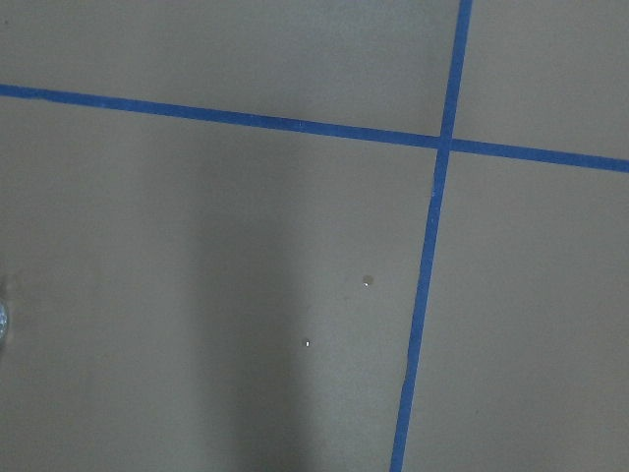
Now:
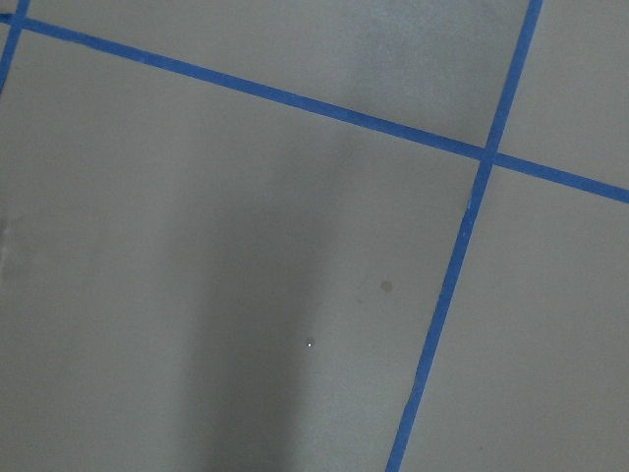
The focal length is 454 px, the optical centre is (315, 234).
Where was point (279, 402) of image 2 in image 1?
[287, 400]
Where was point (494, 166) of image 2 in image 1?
[451, 152]
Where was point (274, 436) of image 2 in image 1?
[288, 431]
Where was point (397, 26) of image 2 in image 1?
[339, 32]
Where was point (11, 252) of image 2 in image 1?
[17, 305]
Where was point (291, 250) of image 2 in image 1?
[274, 261]
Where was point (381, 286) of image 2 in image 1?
[363, 281]
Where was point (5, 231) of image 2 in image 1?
[8, 287]
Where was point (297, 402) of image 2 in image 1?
[303, 398]
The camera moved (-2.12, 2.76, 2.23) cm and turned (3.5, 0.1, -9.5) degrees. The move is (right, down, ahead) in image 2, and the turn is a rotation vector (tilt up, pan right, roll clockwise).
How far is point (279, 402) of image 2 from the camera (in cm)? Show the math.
Same point in image 1: (287, 400)
Lens distortion: small
Without the rotation = (287, 400) rotated by (-3.5, -0.1, 9.5) degrees = (256, 425)
Shift in x = 256 - 279 = -23 px
Pixels from centre = 256 - 315 = -59 px
Depth = (focal length × move right - pixels from centre × move ahead) / shift = (454 × (-2.12) - (-59) × 2.23) / (-23) = (-962.48 - (-131.57)) / (-23) = -830.91 / (-23) = 36.1 cm
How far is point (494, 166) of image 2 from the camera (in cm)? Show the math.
Same point in image 1: (451, 152)
Lens distortion: small
Without the rotation = (451, 152) rotated by (-3.5, -0.1, 9.5) degrees = (458, 203)
Shift in y = 203 - 166 = 37 px
Pixels from centre = 203 - 234 = -31 px
Depth = (focal length × move down - pixels from centre × move ahead) / shift = (454 × 2.76 - (-31) × 2.23) / 37 = (1253.04 - (-69.13)) / 37 = 1322.17 / 37 = 35.7 cm
